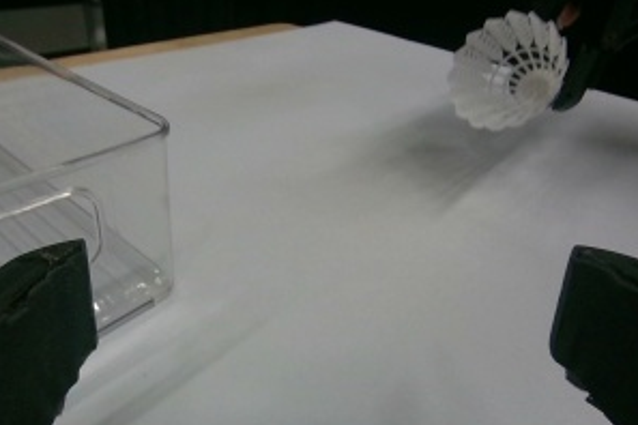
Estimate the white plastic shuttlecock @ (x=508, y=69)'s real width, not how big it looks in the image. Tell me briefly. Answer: Width-wise, the white plastic shuttlecock @ (x=508, y=69) comes in at 6.2 centimeters.
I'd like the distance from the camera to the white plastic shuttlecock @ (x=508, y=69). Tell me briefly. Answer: The camera is separated from the white plastic shuttlecock @ (x=508, y=69) by 27.1 centimeters.
